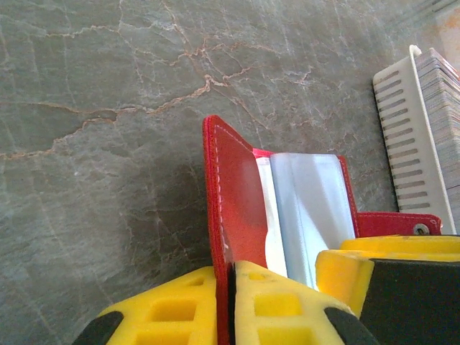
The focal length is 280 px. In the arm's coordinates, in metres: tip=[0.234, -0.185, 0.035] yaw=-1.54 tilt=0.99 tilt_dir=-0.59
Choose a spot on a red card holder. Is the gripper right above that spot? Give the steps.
Red card holder: pixel (237, 194)
Going straight down, the gripper lands at: (186, 275)
Offset right in the image ≈ 0.005 m
Offset up in the image ≈ 0.029 m
Image right, in the arm's axes = (cos(yaw), sin(yaw)) = (cos(-1.54), sin(-1.54)) = (0.031, -1.000)
Image up, in the arm's axes = (-sin(yaw), cos(yaw)) = (1.000, 0.031)
Move = offset right × image right + offset up × image up = 0.005 × (0.031, -1.000) + 0.029 × (1.000, 0.031) = (0.029, -0.004) m
New position = tip + move = (0.234, -0.185) + (0.029, -0.004) = (0.263, -0.189) m
Distance to move = √(0.029² + (-0.004)²) = 0.029 m
Lined up (within 0.02 m)? 0.029 ≥ 0.02, so no
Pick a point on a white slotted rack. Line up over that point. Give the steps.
White slotted rack: pixel (402, 136)
Going straight down, the gripper lands at: (186, 275)
Offset right in the image ≈ 0.212 m
Offset up in the image ≈ 0.112 m
Image right, in the arm's axes = (cos(yaw), sin(yaw)) = (cos(-1.54), sin(-1.54)) = (0.031, -1.000)
Image up, in the arm's axes = (-sin(yaw), cos(yaw)) = (1.000, 0.031)
Move = offset right × image right + offset up × image up = 0.212 × (0.031, -1.000) + 0.112 × (1.000, 0.031) = (0.119, -0.209) m
New position = tip + move = (0.234, -0.185) + (0.119, -0.209) = (0.353, -0.394) m
Distance to move = √(0.119² + (-0.209)²) = 0.241 m
Lined up before the move (within 0.02 m)? 0.241 ≥ 0.02, so no
